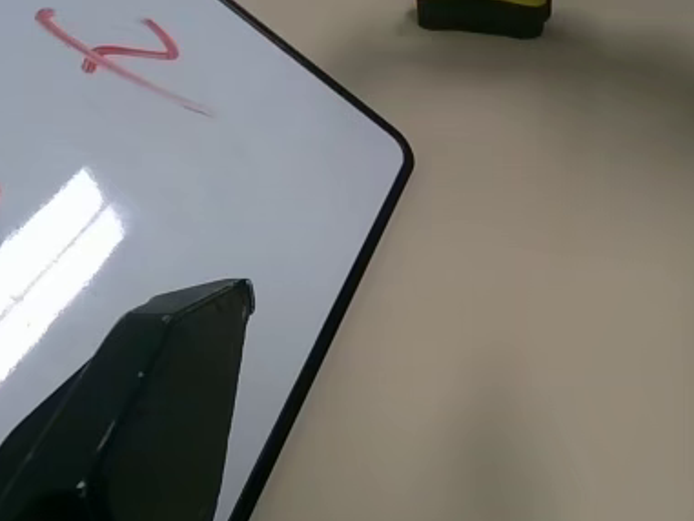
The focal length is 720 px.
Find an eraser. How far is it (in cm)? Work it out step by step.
Location: (485, 2)
Endpoints: (418, 5), (551, 5)
Size in the image = 551 - 418 = 133 px
Actual size ≈ 6.6 cm
Depth = focal length · actual size / size in the image = 720 · 6.6 / 133 = 35.7 cm
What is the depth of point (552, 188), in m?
0.270
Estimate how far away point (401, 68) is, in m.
0.341
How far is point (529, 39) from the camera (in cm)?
35.2
